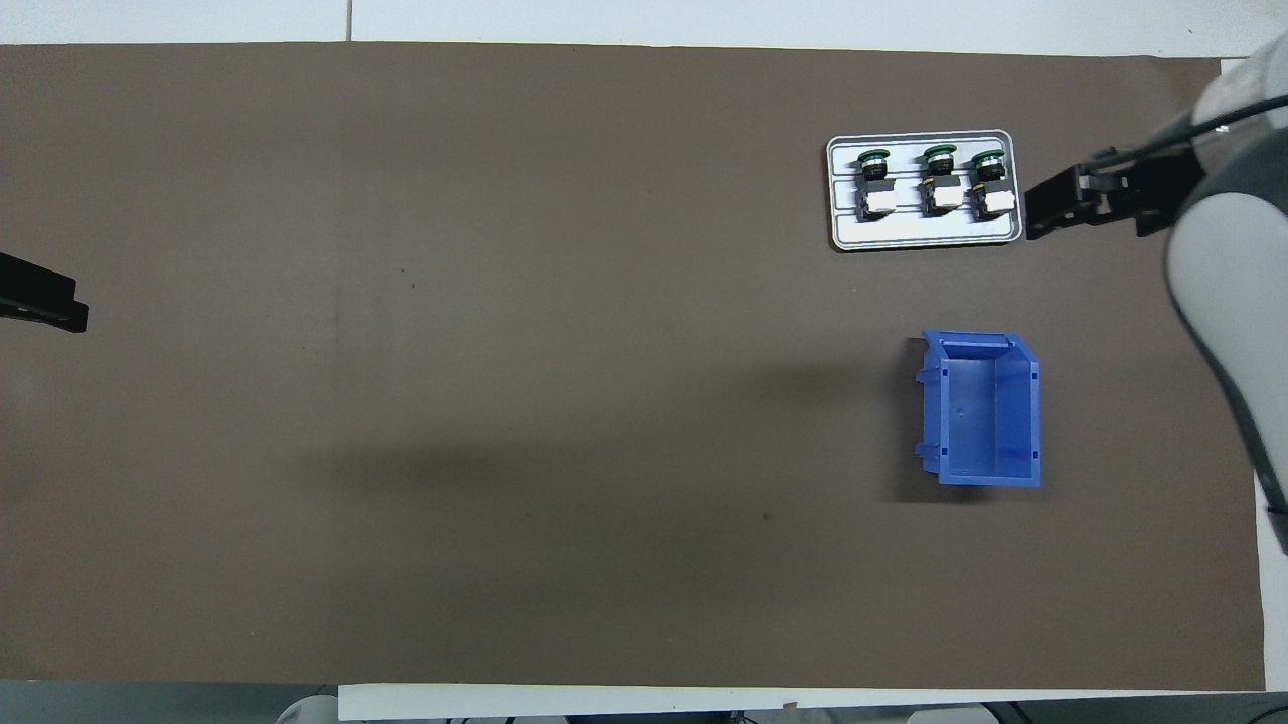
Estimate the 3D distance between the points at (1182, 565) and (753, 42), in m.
0.835
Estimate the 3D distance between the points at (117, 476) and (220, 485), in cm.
12.9
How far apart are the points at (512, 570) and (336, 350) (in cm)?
34.5
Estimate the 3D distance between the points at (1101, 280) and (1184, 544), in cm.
33.8
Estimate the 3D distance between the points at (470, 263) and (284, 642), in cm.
50.2
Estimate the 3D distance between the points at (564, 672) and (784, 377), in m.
0.441
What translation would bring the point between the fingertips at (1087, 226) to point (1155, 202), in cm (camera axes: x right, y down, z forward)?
-3.3, 0.8, -11.8
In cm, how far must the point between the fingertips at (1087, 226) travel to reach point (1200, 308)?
29.9
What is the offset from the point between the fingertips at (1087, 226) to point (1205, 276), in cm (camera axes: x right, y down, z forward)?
-12.4, 7.3, -26.9
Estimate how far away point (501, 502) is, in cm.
84.2
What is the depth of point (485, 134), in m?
0.879
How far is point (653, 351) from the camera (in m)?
0.850
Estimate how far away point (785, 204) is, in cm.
87.6
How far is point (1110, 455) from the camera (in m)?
0.847
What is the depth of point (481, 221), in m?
0.872
